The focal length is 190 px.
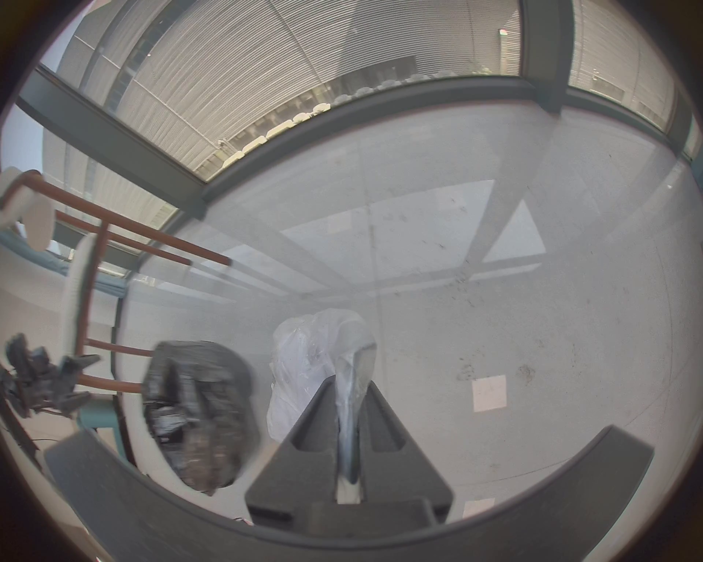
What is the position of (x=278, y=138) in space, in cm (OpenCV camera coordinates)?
(-25.4, -51.9, 55.6)

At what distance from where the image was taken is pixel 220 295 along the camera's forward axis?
1.802ft

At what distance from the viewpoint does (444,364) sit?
0.29 m

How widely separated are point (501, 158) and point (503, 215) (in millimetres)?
153

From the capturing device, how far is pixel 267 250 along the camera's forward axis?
51.1cm

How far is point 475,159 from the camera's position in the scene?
12.99 inches

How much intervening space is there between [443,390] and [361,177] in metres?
0.50

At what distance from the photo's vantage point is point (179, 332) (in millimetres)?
623

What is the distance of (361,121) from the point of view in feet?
1.53

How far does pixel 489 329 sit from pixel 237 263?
0.68 metres

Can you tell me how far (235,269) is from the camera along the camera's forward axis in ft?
1.81

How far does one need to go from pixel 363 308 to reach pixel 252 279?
33.7 cm

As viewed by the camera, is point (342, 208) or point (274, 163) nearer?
point (342, 208)

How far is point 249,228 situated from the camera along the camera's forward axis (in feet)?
1.88

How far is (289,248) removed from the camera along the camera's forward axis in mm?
482

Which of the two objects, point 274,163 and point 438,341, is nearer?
point 438,341

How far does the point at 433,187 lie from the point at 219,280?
694 mm

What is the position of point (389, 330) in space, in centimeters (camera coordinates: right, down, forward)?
(7.8, 9.2, 34.7)

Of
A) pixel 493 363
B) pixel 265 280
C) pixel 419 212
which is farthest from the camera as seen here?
pixel 265 280

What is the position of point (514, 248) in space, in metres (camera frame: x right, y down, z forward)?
(0.313, -0.063, 0.281)

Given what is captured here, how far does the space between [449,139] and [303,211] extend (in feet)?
1.40

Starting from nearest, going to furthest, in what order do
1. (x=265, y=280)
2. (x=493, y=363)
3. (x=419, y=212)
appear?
(x=493, y=363) < (x=419, y=212) < (x=265, y=280)

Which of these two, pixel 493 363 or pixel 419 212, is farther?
pixel 419 212
